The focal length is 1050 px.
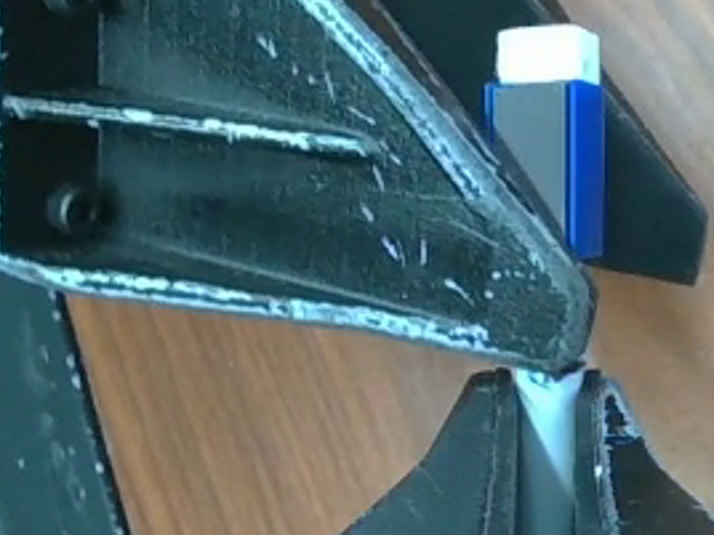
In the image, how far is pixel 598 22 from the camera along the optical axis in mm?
303

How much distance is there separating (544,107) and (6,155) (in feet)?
0.23

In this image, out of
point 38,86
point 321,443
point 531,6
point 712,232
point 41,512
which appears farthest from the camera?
point 41,512

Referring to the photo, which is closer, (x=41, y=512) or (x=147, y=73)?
(x=147, y=73)

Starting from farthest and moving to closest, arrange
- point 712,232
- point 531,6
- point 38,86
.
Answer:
point 712,232 > point 531,6 > point 38,86

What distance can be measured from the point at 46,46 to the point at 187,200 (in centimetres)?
2.6

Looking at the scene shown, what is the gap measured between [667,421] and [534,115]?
16.1cm

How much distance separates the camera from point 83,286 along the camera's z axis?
0.474 ft

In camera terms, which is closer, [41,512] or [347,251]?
[347,251]

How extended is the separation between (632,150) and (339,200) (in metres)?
0.06

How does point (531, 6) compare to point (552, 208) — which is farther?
point (531, 6)

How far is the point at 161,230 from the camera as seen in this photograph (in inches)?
5.96

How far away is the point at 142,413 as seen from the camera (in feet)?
1.17

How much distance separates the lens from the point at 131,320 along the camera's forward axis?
14.51 inches

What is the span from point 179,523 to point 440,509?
26.0 centimetres

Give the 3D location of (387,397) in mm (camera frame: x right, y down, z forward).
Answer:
(10, 38, 313)

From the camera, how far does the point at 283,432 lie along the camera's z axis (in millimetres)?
329

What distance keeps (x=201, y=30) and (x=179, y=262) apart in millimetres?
31

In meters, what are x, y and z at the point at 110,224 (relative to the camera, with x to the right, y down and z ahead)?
(-0.033, -0.006, 0.154)

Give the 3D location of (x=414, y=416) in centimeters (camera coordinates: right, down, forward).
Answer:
(1.7, 4.3, 30.7)

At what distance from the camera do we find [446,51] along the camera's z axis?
182 millimetres

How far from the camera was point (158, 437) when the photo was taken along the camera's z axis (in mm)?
352

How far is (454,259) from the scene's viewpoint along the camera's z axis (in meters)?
0.13
